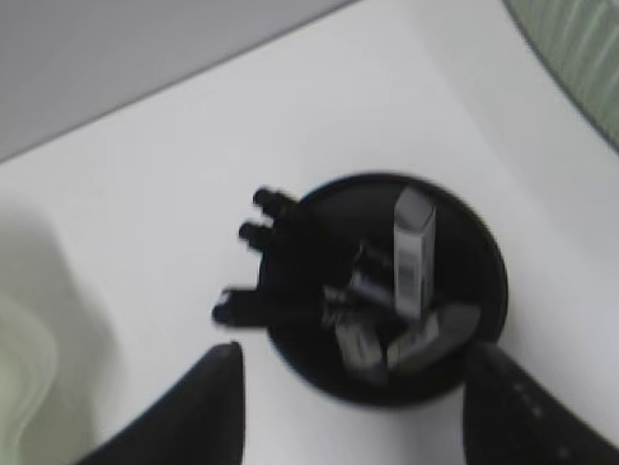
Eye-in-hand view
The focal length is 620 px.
From where the camera stands, is pixel 271,413 or pixel 355,71 closer? Reply in plain English. -> Should be pixel 271,413.
Tell me if pixel 445,62 is beyond 14cm from the camera. -> yes
closer to camera: pixel 31,303 or pixel 360,257? Reply in plain English. -> The nearer one is pixel 360,257.
